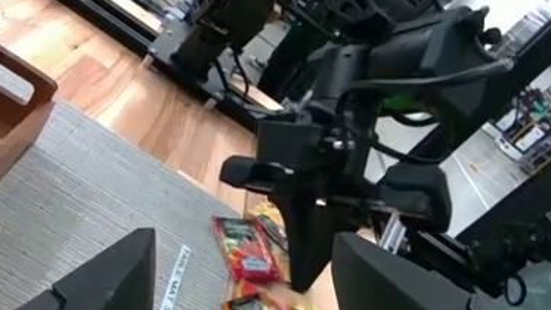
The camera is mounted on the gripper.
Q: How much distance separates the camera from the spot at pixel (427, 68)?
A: About 13.5in
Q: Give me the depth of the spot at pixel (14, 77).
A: About 17.2in
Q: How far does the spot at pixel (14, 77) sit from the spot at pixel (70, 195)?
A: About 5.8in
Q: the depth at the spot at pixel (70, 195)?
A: About 15.1in
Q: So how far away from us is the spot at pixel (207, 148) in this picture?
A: About 23.8in
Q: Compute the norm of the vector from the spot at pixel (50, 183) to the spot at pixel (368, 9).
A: About 11.6in
